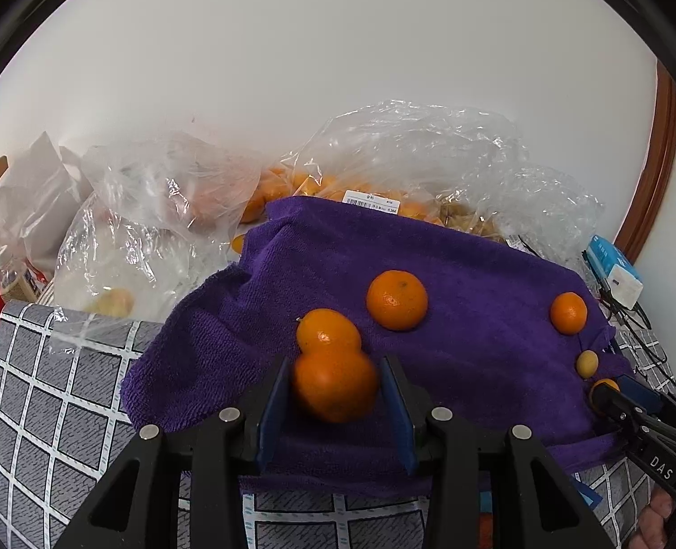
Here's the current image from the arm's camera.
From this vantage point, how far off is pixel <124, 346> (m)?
0.13 meters.
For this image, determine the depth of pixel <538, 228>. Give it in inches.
12 inches.
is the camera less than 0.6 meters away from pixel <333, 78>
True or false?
True.
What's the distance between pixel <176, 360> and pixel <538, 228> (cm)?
40 centimeters.
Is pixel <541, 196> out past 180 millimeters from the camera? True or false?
True.
